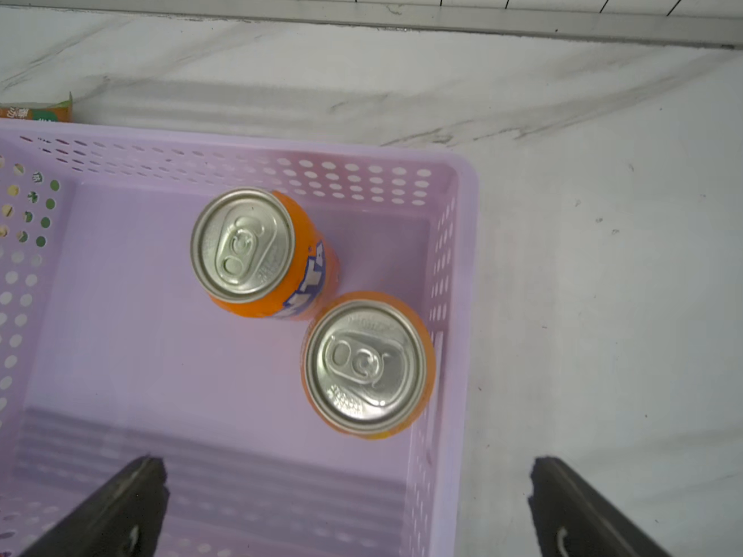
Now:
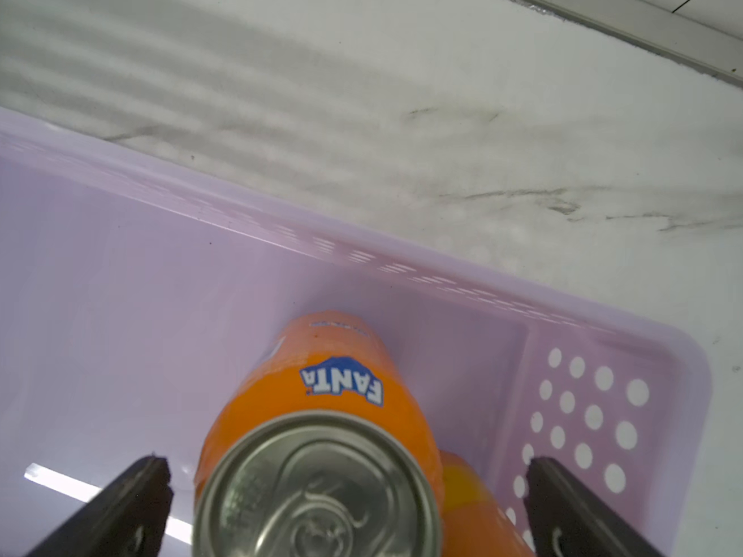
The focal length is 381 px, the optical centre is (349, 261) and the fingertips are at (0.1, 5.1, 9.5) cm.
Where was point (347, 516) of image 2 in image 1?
[254, 234]
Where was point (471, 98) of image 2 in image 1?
[369, 90]
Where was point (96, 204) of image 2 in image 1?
[156, 200]
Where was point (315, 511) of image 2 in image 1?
[239, 231]
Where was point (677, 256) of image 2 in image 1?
[530, 153]
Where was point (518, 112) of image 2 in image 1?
[400, 91]
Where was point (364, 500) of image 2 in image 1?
[261, 225]
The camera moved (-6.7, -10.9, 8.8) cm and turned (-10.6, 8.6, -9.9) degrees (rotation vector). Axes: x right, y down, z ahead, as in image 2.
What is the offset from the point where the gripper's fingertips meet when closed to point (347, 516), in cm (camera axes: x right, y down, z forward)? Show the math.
In image 1: (254, 234)
Lens distortion: small
Without the rotation = (254, 234) rotated by (10.6, -8.6, 9.9) degrees = (199, 135)
Parallax in y = 135 - 516 = -381 px
Pixels from centre = 135 - 261 = -126 px
Depth = (focal length * move down - pixels from centre * move ahead) / parallax = (381 * (-10.9) - (-126) * 8.8) / (-381) = (-4152.9 - (-1108.8)) / (-381) = -3044.1 / (-381) = 8.0 cm
Right of the camera ≈ 0.0 cm
Down from the camera ≈ 5.0 cm
From the fingertips = (right, down, depth) - fingertips = (0.0, 5.0, 8.0) - (0.1, 5.1, 9.5) = (-0.1, -0.1, -1.5) cm
Between the fingers? yes
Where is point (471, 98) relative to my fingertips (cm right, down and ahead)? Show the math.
In image 1: (369, 90)
Lens distortion: small
Without the rotation = (369, 90) rotated by (10.6, -8.6, 9.9) degrees = (350, -1)
Parallax in x = 350 - 471 = -121 px
Pixels from centre = 350 - 349 = 1 px
Depth = (focal length * move right - pixels from centre * move ahead) / parallax = (381 * (-6.7) - 1 * 8.8) / (-121) = (-2552.7 - 8.8) / (-121) = -2561.5 / (-121) = 21.2 cm
Right of the camera ≈ 6.8 cm
Down from the camera ≈ -8.5 cm
From the fingertips = (right, down, depth) - fingertips = (6.8, -8.5, 21.2) - (0.1, 5.1, 9.5) = (6.7, -13.6, 11.7) cm
Between the fingers? no
